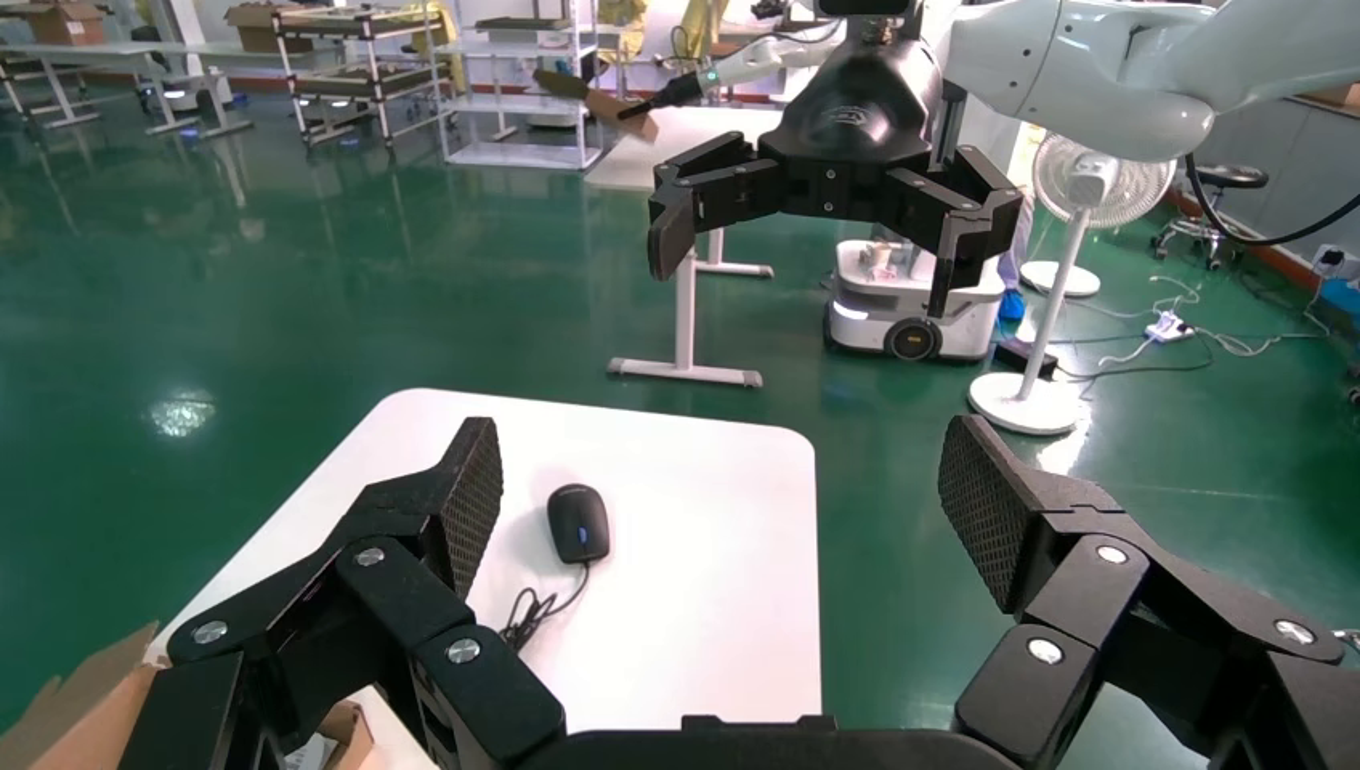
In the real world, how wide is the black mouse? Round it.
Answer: 5 centimetres
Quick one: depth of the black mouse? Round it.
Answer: 64 centimetres
